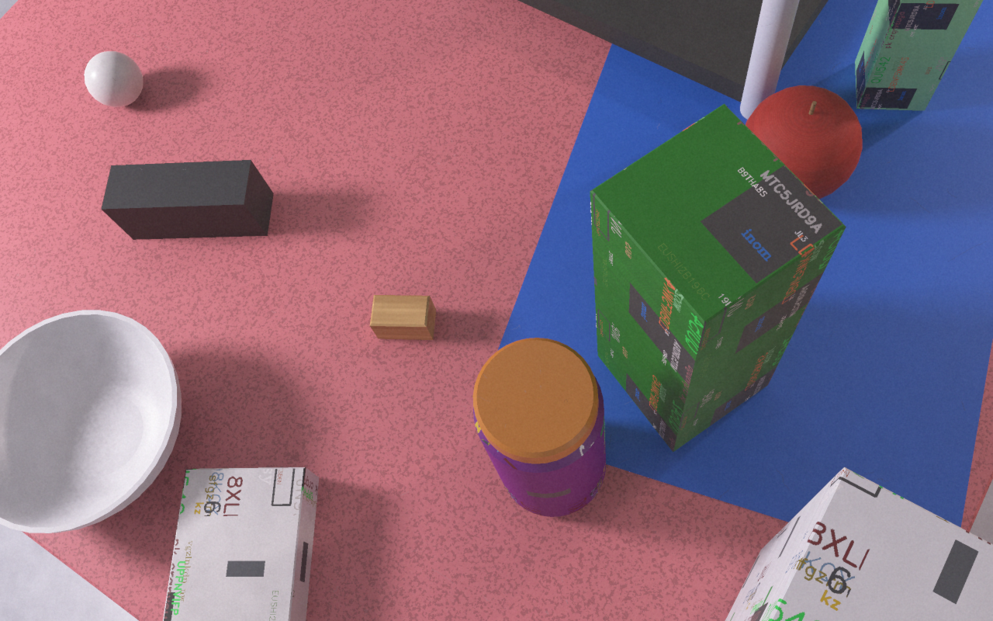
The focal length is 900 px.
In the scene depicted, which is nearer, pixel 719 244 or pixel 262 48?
pixel 719 244

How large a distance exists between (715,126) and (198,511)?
1.161 feet

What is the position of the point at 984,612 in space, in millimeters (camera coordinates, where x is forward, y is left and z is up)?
(293, -159, -98)

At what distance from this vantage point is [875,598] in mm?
299

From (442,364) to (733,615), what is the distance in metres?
0.224

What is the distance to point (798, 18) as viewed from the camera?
612 millimetres

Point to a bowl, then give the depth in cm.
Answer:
[82,420], 57.4 cm

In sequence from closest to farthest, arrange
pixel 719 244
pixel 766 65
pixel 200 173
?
pixel 719 244, pixel 766 65, pixel 200 173

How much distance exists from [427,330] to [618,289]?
167mm

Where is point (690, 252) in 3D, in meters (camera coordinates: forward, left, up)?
(0.356, -0.076, 0.023)

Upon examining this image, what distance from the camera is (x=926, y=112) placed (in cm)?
59.3

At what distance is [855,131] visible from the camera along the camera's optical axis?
53.1 centimetres

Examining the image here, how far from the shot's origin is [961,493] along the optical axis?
497 millimetres

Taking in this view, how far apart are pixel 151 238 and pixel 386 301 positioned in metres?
0.190

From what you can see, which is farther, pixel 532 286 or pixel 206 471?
pixel 532 286

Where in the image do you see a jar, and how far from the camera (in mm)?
(542,424), 399 mm

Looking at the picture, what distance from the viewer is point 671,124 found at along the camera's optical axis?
2.009 ft

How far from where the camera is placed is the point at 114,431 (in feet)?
1.866

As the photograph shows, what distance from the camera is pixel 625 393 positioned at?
21.35 inches
